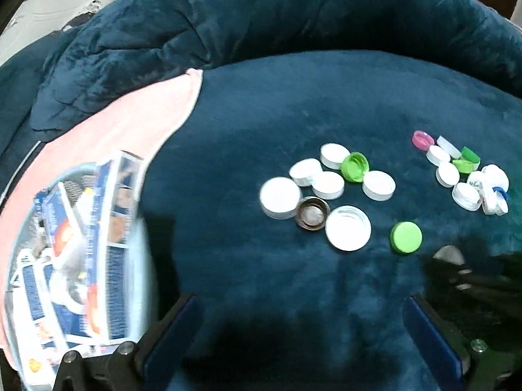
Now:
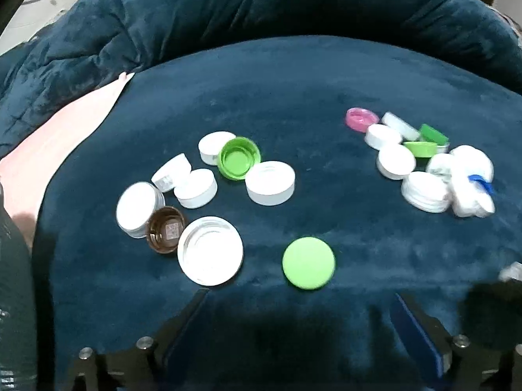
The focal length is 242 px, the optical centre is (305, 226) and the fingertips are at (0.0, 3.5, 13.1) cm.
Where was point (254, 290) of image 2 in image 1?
[371, 254]
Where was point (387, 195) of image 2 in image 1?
[444, 197]
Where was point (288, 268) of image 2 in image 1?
[397, 240]
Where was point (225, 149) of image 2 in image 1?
[346, 159]
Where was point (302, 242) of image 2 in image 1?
[404, 225]
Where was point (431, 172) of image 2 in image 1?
[469, 183]
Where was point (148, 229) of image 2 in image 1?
[297, 213]
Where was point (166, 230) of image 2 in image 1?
[308, 213]
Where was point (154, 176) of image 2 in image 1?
[292, 174]
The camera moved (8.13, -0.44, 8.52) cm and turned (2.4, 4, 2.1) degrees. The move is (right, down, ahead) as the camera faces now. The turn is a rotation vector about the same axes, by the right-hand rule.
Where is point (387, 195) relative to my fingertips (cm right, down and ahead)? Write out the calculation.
In image 1: (444, 197)
Lens distortion: too large to triangulate
Depth ≈ 17.6 cm
Right of the camera ≈ 6.3 cm
Down from the camera ≈ -2.3 cm
From the fingertips = (right, down, depth) − fingertips = (6.3, -2.3, 17.6) − (0.0, 3.5, 13.1) = (6.3, -5.8, 4.5) cm
Between the fingers? no
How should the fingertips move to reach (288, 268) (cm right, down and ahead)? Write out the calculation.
In image 1: (397, 240)
Lens distortion: too large to triangulate
Depth ≈ 13.4 cm
Right of the camera = (x − centre x) × depth ÷ focal length = (288 − 305) × 13.4 ÷ 242 = -0.9 cm
Down from the camera = (y − centre y) × depth ÷ focal length = (268 − 226) × 13.4 ÷ 242 = 2.3 cm
From the fingertips = (right, down, depth) − fingertips = (-0.9, 2.3, 13.4) − (0.0, 3.5, 13.1) = (-0.9, -1.2, 0.3) cm
Between the fingers? maybe
